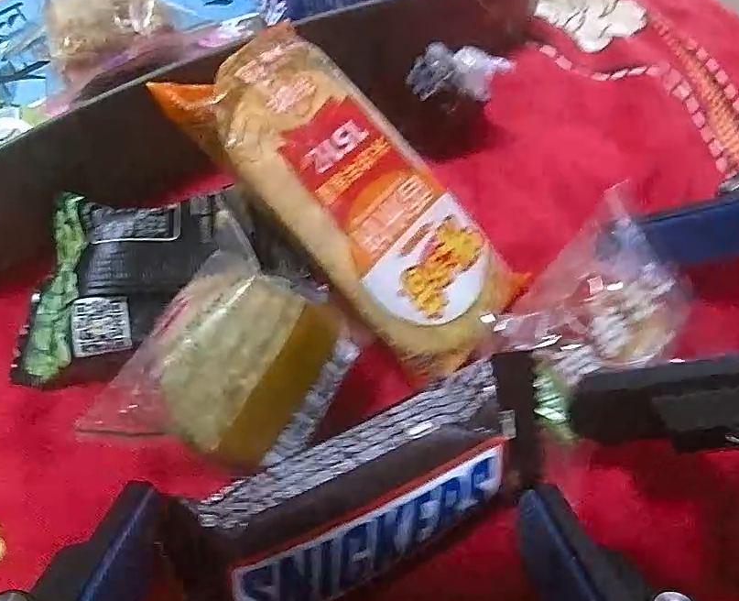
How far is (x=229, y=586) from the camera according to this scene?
0.295 feet

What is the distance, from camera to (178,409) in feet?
0.323

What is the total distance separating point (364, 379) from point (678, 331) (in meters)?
0.088

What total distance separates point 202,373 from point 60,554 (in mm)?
42

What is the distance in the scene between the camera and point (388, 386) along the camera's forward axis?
128 millimetres

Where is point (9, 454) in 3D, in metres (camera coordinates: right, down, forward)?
(-0.082, 0.034, 0.106)

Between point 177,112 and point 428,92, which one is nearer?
point 177,112

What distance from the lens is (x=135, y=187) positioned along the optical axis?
0.149 m

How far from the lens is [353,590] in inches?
3.98

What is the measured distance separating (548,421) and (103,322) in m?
0.102

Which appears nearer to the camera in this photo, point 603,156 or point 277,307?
point 277,307

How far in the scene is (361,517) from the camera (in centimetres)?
9.7

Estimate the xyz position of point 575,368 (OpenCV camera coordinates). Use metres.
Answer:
(0.047, 0.015, 0.123)

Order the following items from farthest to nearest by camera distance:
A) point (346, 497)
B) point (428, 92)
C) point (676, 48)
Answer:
point (676, 48) > point (428, 92) > point (346, 497)

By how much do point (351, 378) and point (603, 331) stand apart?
0.200 ft

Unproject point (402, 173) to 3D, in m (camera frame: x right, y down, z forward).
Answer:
(0.008, -0.030, 0.130)

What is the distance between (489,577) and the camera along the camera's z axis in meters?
0.109

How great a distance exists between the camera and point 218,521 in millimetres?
92

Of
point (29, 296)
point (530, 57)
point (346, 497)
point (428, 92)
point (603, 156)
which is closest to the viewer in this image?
point (346, 497)

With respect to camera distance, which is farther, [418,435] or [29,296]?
[29,296]

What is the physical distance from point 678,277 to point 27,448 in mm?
175

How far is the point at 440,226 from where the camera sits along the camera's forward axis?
13.2 centimetres

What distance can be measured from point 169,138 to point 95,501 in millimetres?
97
